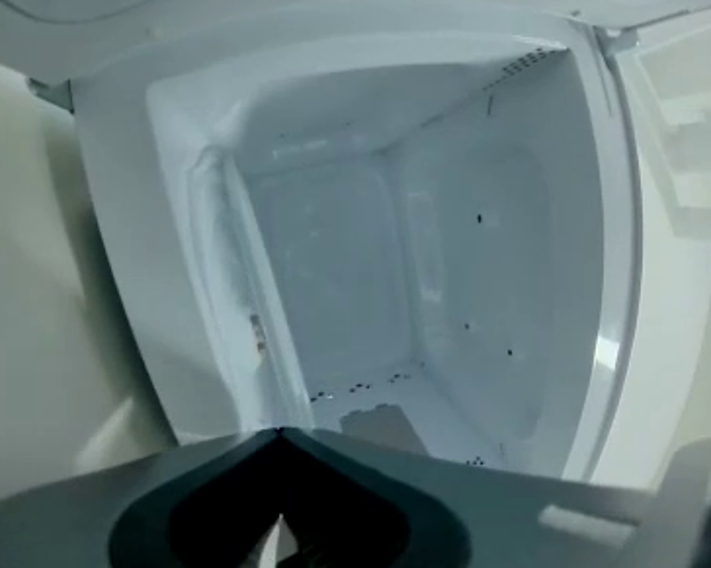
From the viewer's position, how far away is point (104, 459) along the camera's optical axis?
7.5 centimetres

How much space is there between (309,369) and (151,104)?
338mm

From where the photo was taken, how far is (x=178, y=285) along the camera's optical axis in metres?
0.09

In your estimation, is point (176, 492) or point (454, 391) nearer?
point (176, 492)

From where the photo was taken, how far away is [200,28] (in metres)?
0.06

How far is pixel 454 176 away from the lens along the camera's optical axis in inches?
9.84

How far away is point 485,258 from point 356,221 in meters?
0.16

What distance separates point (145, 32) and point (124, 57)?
13 millimetres

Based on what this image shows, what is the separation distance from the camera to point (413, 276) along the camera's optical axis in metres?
0.36

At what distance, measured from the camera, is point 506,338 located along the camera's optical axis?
235mm

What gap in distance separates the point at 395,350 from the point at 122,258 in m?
0.35

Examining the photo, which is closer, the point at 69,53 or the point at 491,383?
the point at 69,53

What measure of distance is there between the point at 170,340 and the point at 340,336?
0.28 meters

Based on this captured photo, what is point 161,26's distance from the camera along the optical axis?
0.182 feet

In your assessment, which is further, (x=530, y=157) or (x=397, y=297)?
(x=397, y=297)

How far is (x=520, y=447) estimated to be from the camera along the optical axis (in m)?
0.22

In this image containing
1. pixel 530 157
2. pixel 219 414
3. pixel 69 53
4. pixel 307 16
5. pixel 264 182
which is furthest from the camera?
pixel 264 182

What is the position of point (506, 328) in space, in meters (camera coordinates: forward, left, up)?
(0.234, -0.122, -0.035)

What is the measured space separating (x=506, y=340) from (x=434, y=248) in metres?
0.12

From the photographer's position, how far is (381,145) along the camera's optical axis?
300 mm

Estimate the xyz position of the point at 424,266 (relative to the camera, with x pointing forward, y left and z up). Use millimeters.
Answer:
(343, -79, 20)

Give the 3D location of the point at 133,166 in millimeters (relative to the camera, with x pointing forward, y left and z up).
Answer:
(78, 72, 41)

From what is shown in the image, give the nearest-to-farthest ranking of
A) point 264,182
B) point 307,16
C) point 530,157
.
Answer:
point 307,16 → point 530,157 → point 264,182
